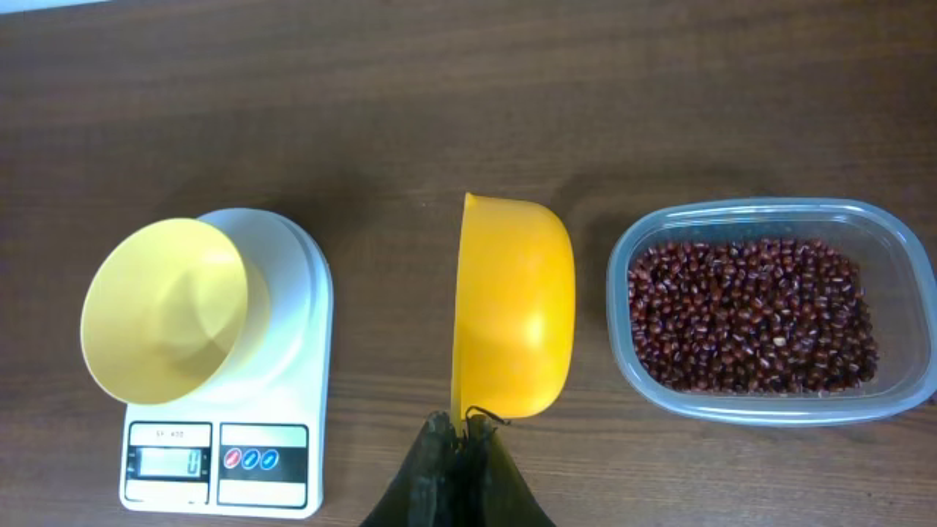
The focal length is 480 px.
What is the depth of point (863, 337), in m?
0.268
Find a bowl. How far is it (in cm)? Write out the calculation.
Pixel: (854, 226)
Opposite edges: (771, 199), (771, 425)
Size in pixels = 425 - 199 = 226 px
True size ≈ 12.1 cm
Distance from the camera = focal length * true size / size in pixels = 480 * 12.1 / 226 = 25.7 cm
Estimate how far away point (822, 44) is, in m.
0.366
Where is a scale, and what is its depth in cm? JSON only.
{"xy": [223, 447], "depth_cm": 33.4}
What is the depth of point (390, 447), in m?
0.335
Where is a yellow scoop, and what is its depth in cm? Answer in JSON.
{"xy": [177, 300], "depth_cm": 34.8}
